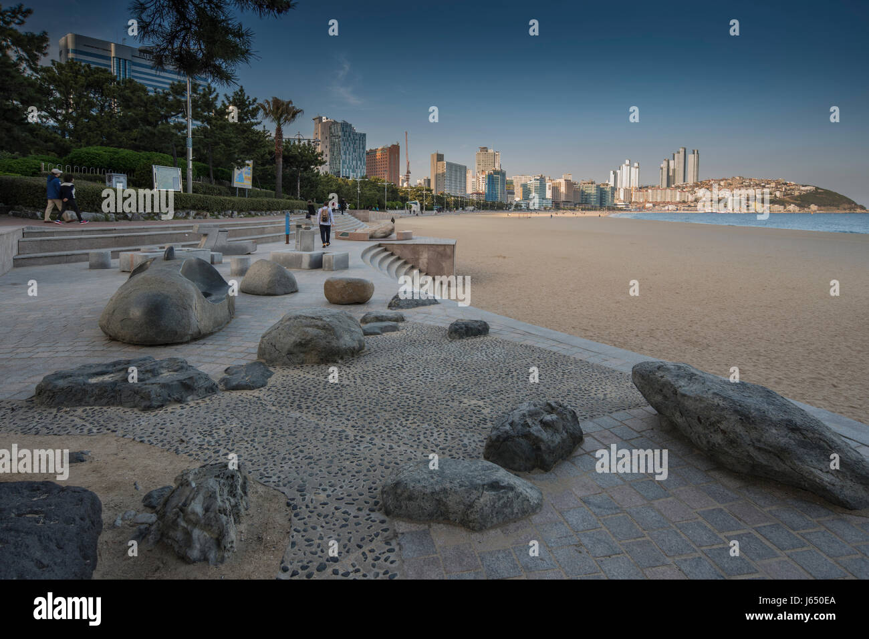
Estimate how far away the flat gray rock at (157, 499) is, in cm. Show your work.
Edge pixels: (169, 485), (151, 509)
Actual size ≈ 17.9 cm
Apparent size = √((169 − 151)² + (509 − 485)²) = 30 px
Focal length ≈ 490 px
Depth = focal length × actual size / apparent size = 490 × 17.9 / 30 = 292.4 cm
